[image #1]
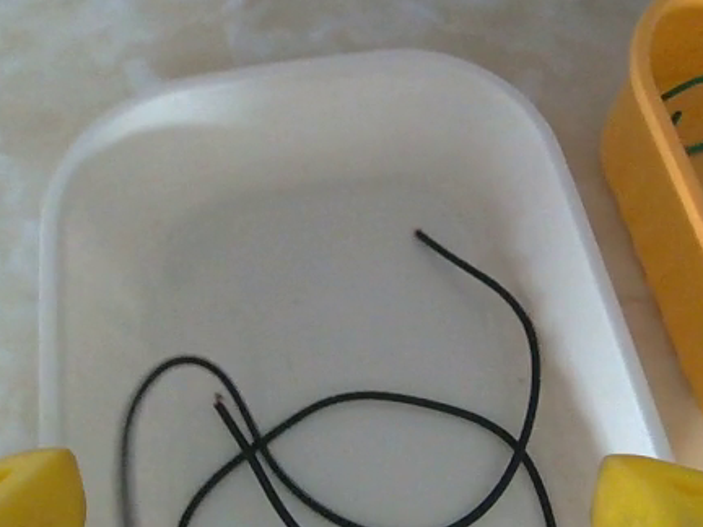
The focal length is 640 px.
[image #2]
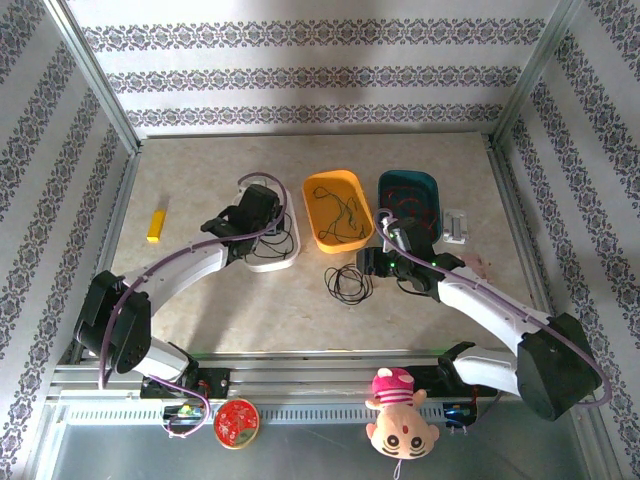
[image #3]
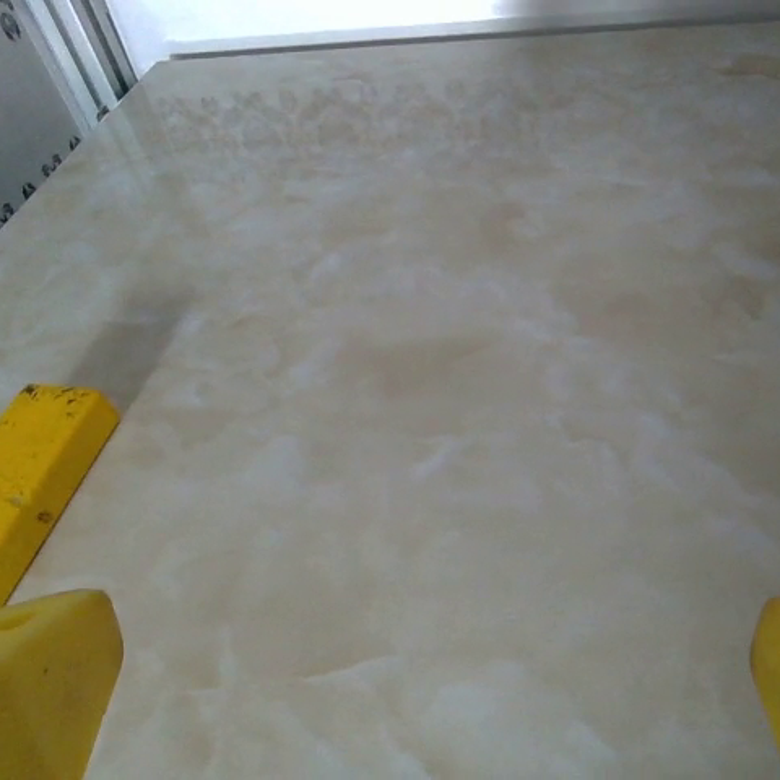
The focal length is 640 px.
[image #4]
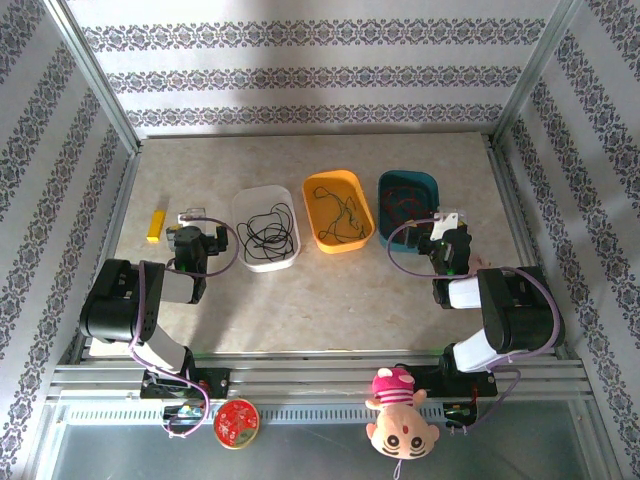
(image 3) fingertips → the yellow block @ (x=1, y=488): 0.150 m
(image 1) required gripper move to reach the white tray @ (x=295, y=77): Left: 0.015 m; up: 0.030 m; forward: 0.151 m
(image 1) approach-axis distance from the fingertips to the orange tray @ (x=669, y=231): 0.132 m
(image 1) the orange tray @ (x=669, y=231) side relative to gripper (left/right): Right
